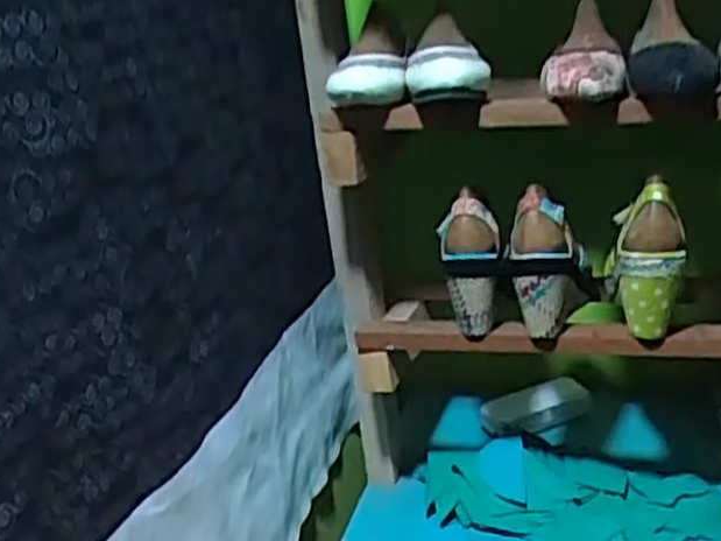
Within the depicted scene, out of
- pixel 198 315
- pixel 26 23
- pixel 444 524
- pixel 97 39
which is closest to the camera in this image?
pixel 26 23

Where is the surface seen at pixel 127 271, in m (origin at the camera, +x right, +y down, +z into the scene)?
(-0.174, 0.000, 0.658)

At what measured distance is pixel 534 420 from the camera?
3.946 feet

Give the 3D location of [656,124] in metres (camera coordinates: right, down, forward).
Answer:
(0.295, -0.146, 0.882)

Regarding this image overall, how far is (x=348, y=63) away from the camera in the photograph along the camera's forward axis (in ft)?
2.612

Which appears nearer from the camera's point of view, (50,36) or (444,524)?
(50,36)

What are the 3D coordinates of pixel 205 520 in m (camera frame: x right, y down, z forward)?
(-0.139, 0.224, 0.791)

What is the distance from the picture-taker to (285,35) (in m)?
0.786

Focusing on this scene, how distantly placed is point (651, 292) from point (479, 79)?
27.6 cm

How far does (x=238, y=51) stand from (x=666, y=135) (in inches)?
17.98

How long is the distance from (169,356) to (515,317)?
38.2cm

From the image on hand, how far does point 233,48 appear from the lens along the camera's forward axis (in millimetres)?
795

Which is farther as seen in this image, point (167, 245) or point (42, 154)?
point (167, 245)

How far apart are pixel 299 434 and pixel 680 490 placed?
0.456m

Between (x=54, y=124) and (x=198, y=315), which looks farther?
(x=198, y=315)

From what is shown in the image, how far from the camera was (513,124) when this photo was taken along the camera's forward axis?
851 mm

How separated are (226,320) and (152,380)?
4.92 inches

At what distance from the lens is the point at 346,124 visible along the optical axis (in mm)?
827

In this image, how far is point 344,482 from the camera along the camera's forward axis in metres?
1.146

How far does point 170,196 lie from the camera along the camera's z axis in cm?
71.3

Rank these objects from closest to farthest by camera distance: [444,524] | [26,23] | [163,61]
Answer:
[26,23], [163,61], [444,524]

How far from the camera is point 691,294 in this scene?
106.0 cm

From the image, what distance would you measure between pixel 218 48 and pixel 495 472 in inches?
22.90
